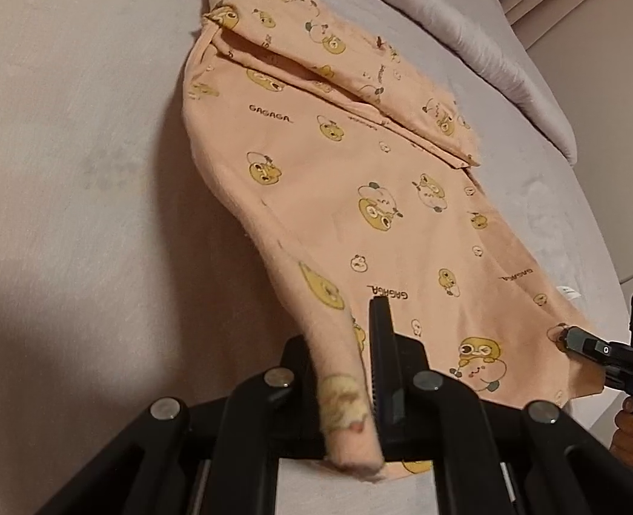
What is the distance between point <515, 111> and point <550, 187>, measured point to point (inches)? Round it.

8 in

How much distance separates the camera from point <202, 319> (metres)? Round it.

0.15 m

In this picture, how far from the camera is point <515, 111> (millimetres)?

681 mm

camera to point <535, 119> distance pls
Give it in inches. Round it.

28 in

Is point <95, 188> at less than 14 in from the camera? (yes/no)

Yes

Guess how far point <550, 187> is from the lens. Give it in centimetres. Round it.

58 cm

